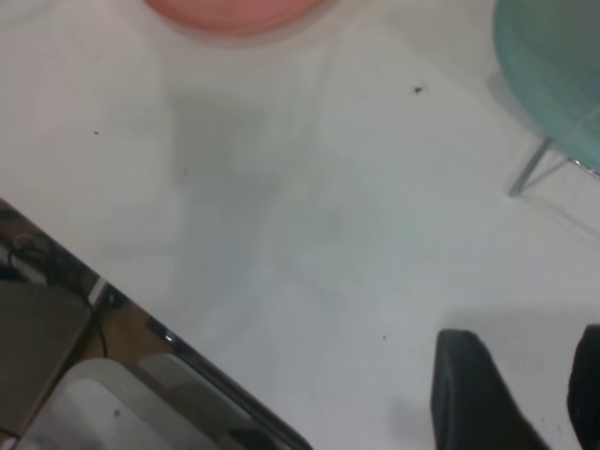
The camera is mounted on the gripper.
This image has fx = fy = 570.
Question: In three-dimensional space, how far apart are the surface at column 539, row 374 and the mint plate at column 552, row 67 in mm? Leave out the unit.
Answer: 184

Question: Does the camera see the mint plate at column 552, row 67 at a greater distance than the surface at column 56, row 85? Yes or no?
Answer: no

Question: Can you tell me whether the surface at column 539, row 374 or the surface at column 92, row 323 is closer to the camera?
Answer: surface at column 539, row 374

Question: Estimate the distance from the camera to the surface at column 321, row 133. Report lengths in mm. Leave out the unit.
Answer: 417

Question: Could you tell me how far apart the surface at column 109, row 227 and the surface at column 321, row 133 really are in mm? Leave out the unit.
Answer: 179

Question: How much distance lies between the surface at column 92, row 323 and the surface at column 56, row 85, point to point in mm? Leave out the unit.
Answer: 1018

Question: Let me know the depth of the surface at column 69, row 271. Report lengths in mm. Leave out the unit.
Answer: 1270

